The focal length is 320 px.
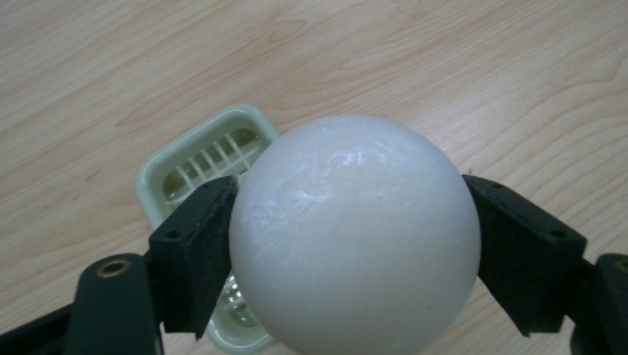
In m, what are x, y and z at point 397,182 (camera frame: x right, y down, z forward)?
(0.019, 0.001, 0.072)

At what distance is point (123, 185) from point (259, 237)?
18.0 centimetres

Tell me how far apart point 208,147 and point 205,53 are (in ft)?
0.29

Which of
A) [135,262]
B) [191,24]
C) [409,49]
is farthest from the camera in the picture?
[191,24]

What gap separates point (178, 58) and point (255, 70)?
61 mm

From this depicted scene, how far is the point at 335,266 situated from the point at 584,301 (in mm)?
50

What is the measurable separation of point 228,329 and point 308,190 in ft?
0.37

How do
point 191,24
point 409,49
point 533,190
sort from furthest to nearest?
point 191,24 → point 409,49 → point 533,190

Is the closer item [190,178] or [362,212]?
[362,212]

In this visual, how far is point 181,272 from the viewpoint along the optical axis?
0.07 m

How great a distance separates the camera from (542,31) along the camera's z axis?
222 millimetres

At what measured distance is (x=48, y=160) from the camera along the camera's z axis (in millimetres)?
222

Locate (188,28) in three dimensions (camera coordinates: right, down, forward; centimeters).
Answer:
(-9.7, -11.5, 24.6)

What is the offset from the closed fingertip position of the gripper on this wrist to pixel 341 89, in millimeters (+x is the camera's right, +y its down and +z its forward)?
(9, -68, 108)

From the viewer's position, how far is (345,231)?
69 mm

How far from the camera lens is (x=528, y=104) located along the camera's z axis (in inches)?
8.15

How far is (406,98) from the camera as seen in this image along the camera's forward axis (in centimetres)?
21.5

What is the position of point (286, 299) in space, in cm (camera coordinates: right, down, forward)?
(-0.6, 2.7, 7.0)

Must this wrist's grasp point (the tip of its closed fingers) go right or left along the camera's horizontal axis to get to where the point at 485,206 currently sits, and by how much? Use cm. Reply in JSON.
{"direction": "right", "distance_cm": 3.5}

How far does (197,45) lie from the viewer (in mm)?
241

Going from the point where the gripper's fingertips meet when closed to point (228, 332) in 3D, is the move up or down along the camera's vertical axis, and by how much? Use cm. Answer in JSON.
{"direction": "down", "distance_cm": 6.6}

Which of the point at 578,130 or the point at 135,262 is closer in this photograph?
the point at 135,262

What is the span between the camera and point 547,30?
8.73 inches

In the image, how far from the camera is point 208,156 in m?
0.19

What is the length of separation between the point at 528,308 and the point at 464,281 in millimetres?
14

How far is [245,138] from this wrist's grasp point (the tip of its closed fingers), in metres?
0.10

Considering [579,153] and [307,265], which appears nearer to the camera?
[307,265]
